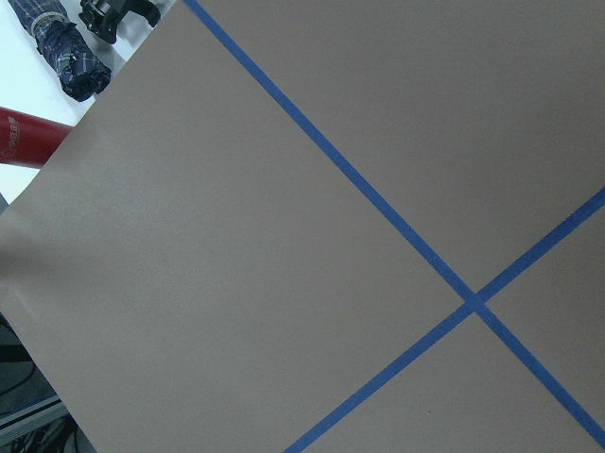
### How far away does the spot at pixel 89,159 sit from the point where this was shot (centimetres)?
46.9 cm

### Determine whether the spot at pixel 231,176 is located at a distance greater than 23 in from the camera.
no

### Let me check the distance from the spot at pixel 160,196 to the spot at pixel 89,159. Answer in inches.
3.8 in

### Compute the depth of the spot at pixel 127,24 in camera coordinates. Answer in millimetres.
564 mm

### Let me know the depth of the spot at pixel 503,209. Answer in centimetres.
35.4 cm

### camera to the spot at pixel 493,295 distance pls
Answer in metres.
0.356 m

